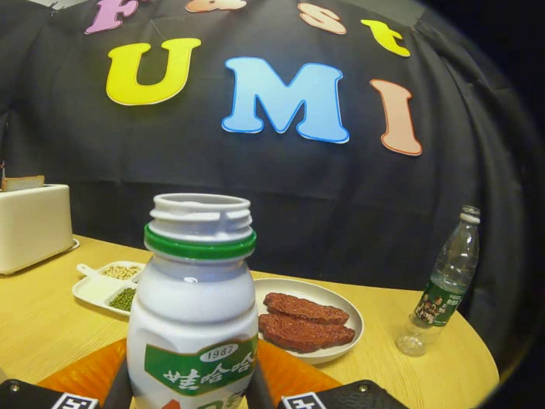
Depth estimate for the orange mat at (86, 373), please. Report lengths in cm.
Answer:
6.0 centimeters
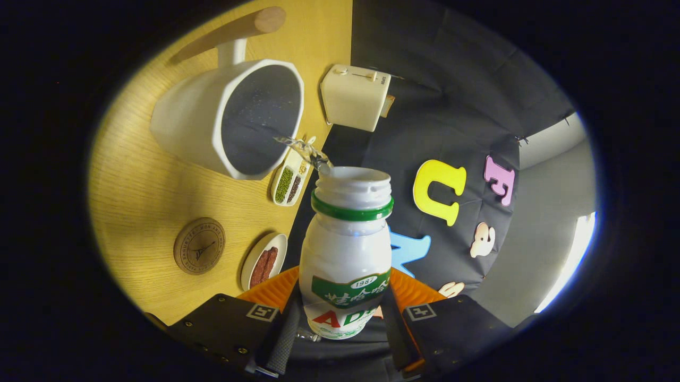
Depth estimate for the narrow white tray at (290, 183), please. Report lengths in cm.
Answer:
40.0 centimeters
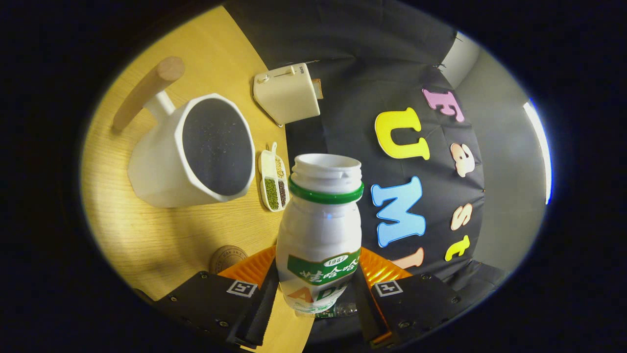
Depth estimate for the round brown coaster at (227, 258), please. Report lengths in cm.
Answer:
17.4 centimeters
